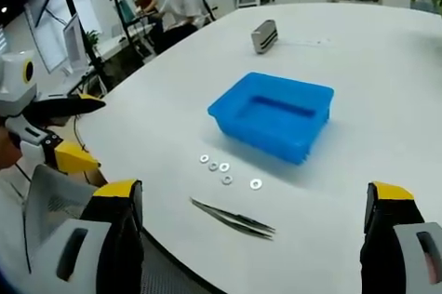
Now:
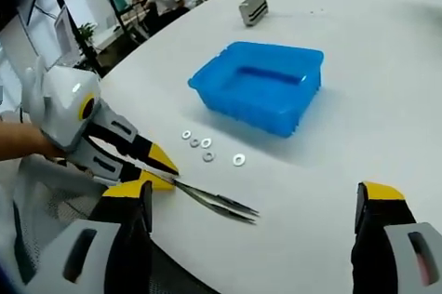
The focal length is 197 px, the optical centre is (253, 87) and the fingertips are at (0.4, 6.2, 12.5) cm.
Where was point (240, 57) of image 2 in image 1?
[255, 87]
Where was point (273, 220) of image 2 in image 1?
[288, 236]
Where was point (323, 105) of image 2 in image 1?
[331, 135]
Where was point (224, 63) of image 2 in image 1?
[240, 92]
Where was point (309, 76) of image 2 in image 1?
[320, 111]
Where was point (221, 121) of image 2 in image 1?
[237, 147]
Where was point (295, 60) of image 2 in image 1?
[308, 95]
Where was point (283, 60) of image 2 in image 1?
[296, 94]
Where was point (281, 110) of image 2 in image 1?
[296, 142]
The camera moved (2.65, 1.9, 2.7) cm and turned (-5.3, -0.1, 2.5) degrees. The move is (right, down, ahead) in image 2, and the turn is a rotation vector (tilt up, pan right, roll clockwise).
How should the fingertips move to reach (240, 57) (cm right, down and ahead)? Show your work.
Same point in image 1: (255, 87)
Lens distortion: small
Corrected for the turn = (255, 87) rotated by (5.3, 0.1, -2.5) degrees = (255, 69)
Parallax in x = 255 - 240 = 15 px
Pixels from centre = 255 - 253 = 2 px
Depth = (focal length * move right - pixels from centre * move ahead) / parallax = (197 * 2.65 - 2 * 2.7) / 15 = (522.05 - 5.4) / 15 = 516.65 / 15 = 34.4 cm
Right of the camera = (x - centre x) * depth / focal length = (240 - 253) * 34.4 / 197 = -2.3 cm
Down from the camera = (y - centre y) * depth / focal length = (57 - 87) * 34.4 / 197 = -5.2 cm
From the fingertips = (right, down, depth) - fingertips = (-2.3, -5.2, 34.4) - (0.4, 6.2, 12.5) = (-2.7, -11.4, 21.9) cm
Would the fingertips close on that exact spot? no
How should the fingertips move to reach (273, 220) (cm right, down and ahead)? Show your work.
Same point in image 1: (288, 236)
Lens distortion: too large to triangulate
Estimated depth: about 15.7 cm
Right of the camera: about 1.9 cm
Down from the camera: about 12.8 cm
From the fingertips = (right, down, depth) - fingertips = (1.9, 12.8, 15.7) - (0.4, 6.2, 12.5) = (1.5, 6.6, 3.2) cm
Would the fingertips close on that exact spot? no
